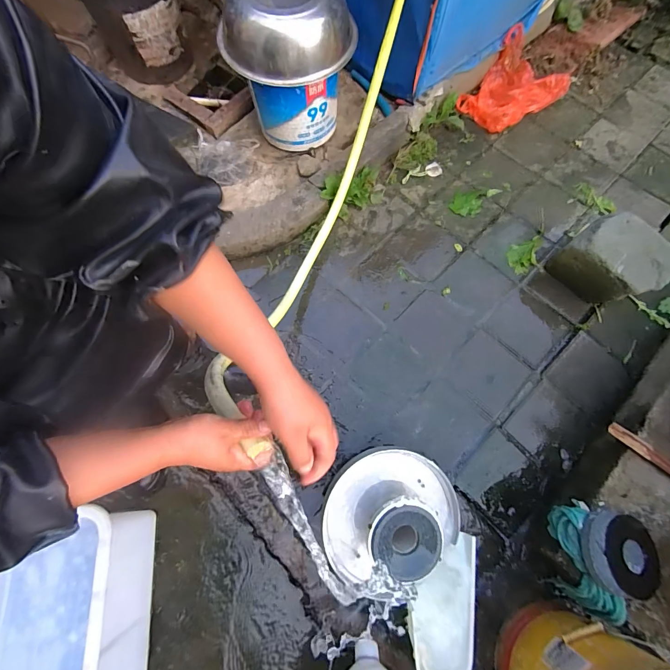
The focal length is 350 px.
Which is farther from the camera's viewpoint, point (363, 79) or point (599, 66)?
point (599, 66)

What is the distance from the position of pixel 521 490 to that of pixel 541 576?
18.1 cm

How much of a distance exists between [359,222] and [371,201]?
7.9 cm

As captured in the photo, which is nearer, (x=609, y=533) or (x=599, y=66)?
(x=609, y=533)

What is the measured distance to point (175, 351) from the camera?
0.754 meters

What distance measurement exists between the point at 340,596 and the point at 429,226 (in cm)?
94.6

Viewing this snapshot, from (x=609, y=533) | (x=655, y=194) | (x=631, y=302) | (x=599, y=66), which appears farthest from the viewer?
(x=599, y=66)

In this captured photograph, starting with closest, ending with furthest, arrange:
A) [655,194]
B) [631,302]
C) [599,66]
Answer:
[631,302] < [655,194] < [599,66]

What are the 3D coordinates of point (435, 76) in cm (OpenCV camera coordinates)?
(30.9, -79.4, 103.7)

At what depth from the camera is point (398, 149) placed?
109.6cm

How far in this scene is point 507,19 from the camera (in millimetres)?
1115

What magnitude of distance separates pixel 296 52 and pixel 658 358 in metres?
1.174

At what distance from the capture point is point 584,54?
1.251 metres

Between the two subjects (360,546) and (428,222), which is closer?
(360,546)

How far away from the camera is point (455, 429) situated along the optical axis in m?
0.894

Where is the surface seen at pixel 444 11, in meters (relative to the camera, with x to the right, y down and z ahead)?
(0.285, -0.845, 0.877)

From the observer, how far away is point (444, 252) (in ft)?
3.372

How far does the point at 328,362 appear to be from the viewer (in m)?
0.949

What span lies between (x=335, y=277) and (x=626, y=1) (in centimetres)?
161.2

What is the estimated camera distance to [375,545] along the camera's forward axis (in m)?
0.679

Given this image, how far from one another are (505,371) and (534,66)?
1.161m

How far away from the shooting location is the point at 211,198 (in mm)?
266

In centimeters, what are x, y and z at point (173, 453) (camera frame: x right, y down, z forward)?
(-16.3, 11.9, 35.1)
